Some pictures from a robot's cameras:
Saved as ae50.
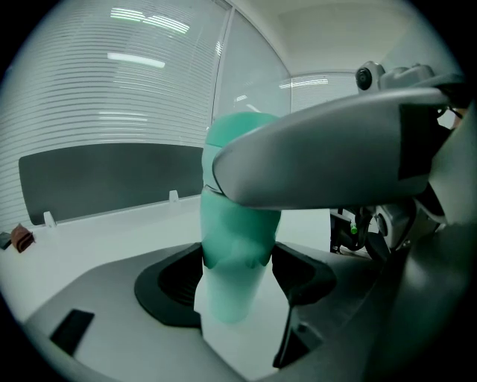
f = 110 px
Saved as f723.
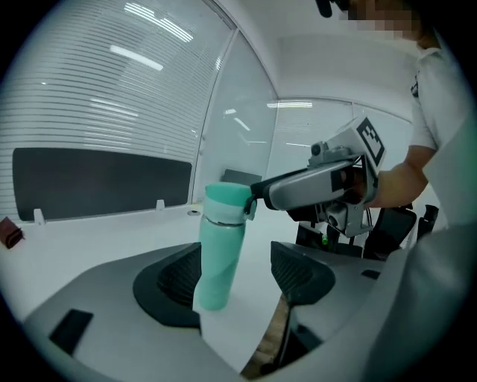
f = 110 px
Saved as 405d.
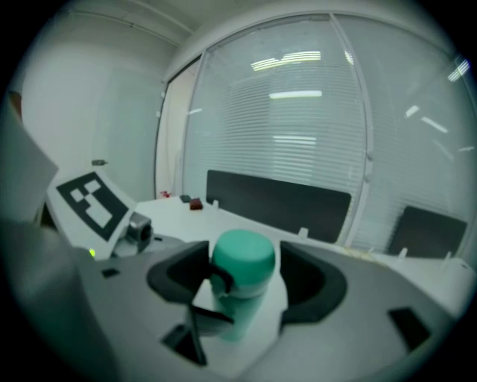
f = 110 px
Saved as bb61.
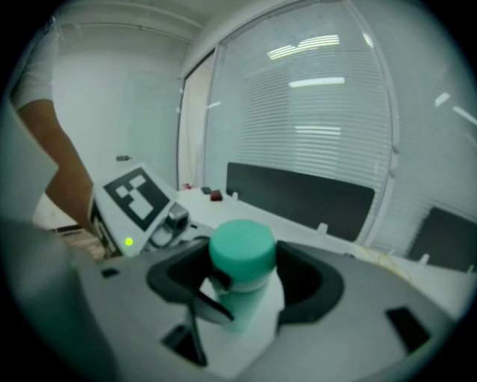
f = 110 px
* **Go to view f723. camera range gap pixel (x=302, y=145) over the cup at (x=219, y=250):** 131.2 centimetres
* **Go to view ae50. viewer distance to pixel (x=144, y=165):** 34.7 centimetres
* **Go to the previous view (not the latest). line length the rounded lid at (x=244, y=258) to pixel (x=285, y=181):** 50.4 centimetres
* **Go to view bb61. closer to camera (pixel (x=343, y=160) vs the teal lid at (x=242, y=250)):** the teal lid at (x=242, y=250)
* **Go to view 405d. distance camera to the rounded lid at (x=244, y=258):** 7.4 centimetres
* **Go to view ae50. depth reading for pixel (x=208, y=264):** 7.6 centimetres
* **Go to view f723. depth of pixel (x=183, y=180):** 56.6 centimetres
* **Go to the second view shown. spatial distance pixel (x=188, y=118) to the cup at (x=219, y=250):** 66.0 centimetres
